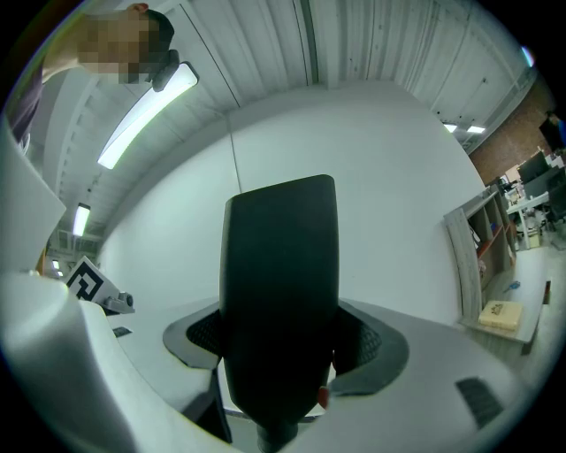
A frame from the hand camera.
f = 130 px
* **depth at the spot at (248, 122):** 936 millimetres
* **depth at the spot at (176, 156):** 1079 millimetres
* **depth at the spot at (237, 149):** 876 millimetres
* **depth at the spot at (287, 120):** 852 millimetres
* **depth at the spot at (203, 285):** 694 millimetres
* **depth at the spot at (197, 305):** 672 millimetres
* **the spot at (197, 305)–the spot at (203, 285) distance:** 147 millimetres
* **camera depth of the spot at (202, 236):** 769 millimetres
